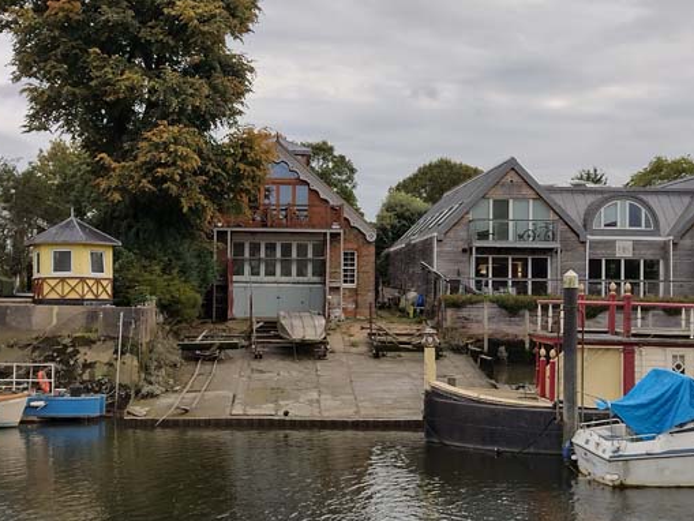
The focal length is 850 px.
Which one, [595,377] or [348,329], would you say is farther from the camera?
[348,329]

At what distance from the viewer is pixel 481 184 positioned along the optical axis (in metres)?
41.1

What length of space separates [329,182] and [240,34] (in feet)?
104

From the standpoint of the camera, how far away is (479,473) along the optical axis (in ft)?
62.9

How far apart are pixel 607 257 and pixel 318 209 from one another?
47.1ft

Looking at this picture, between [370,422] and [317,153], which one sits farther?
[317,153]

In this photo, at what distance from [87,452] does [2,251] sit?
2639cm

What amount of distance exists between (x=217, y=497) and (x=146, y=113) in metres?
19.6

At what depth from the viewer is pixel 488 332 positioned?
35.9 meters

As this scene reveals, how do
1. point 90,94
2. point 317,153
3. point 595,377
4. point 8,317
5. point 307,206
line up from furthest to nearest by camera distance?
point 317,153
point 307,206
point 90,94
point 8,317
point 595,377

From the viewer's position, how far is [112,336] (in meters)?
26.6

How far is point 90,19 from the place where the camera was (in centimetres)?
3200

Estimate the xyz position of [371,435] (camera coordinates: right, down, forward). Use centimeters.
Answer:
(67, 478, 2320)

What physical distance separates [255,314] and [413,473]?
2057 centimetres

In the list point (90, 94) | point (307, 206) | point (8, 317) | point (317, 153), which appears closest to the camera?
point (8, 317)

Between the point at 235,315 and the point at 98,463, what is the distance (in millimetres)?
19071

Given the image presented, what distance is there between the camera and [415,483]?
18.2m

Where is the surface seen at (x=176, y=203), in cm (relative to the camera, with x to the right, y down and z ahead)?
(-657, -218, 3261)

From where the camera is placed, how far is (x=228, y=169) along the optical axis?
32419 millimetres

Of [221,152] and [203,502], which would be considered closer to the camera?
[203,502]

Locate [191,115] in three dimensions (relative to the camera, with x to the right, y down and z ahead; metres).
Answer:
(-5.95, -5.55, 32.38)

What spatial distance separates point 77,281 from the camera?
91.4 ft

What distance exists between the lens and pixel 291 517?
51.0ft
